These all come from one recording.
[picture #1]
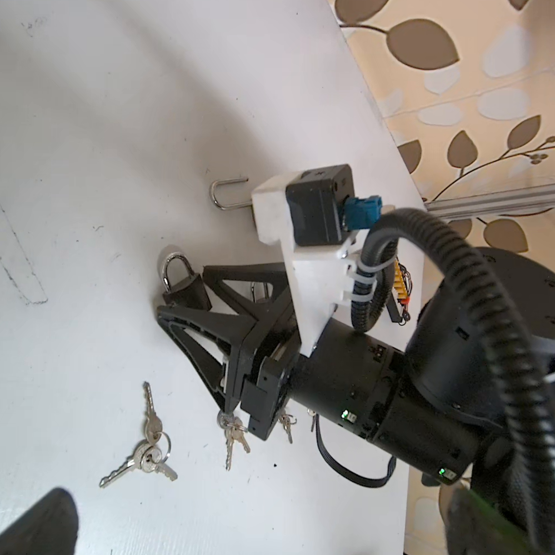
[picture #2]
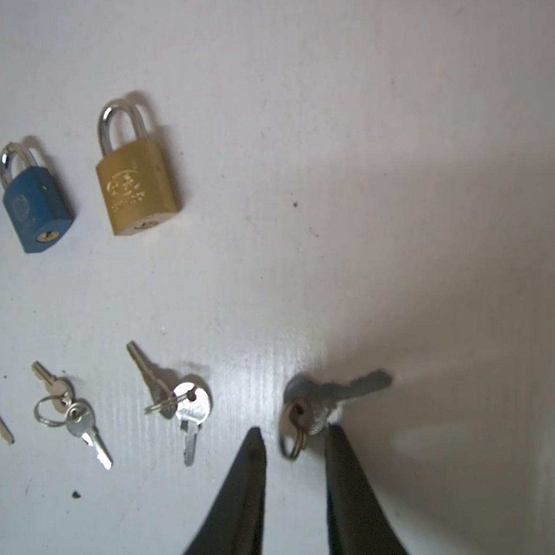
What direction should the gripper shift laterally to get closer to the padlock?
left

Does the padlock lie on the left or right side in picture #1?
left

